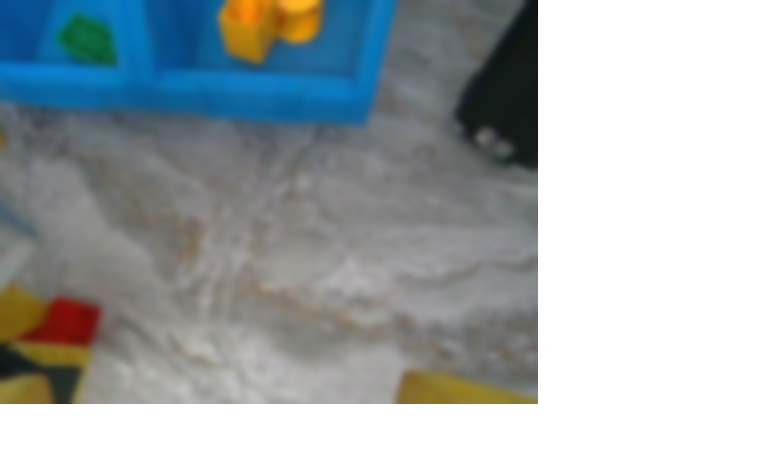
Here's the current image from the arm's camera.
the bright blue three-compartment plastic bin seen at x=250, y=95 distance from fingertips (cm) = 21.2
